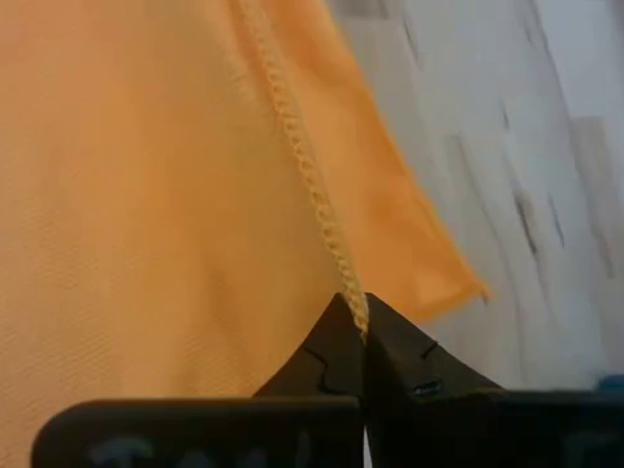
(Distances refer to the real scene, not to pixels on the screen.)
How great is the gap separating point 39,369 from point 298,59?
15.4 centimetres

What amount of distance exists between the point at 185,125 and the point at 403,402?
0.133m

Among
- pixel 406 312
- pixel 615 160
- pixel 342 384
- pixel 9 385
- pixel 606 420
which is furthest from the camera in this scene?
pixel 615 160

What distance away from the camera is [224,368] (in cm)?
14.7

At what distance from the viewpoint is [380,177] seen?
0.605 feet

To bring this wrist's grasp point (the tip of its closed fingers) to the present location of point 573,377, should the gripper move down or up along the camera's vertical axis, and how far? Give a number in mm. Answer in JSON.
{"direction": "down", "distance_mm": 49}

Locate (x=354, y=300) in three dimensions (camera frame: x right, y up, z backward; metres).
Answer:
(0.010, -0.016, -0.098)

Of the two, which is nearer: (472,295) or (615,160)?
(472,295)

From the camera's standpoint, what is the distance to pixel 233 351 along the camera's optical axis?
149 millimetres

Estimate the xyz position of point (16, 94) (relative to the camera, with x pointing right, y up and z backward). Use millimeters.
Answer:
(-103, 48, -144)

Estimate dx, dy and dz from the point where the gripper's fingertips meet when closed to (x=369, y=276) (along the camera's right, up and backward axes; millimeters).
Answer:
(14, 2, -64)

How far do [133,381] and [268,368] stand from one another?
0.148ft

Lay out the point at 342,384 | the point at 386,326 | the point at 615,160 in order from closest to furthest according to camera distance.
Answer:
the point at 342,384 → the point at 386,326 → the point at 615,160

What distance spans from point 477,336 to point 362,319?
120 mm

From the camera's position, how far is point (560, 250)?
21.1 cm

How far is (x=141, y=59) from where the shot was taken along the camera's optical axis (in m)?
0.160

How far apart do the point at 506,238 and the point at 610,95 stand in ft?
0.412

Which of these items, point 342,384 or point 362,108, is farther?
point 362,108

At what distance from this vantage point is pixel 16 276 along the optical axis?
5.27 inches

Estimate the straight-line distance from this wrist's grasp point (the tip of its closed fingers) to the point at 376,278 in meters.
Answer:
0.066

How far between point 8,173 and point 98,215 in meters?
0.031

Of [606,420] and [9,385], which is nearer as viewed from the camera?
[606,420]

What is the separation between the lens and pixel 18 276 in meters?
0.134

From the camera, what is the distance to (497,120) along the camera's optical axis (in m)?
0.215

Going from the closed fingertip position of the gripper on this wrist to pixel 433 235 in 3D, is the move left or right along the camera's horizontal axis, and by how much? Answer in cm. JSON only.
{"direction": "right", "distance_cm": 4.4}

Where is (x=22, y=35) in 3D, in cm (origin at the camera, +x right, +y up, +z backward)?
(-10.3, 7.1, -14.8)

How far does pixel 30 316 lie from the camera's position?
0.436ft
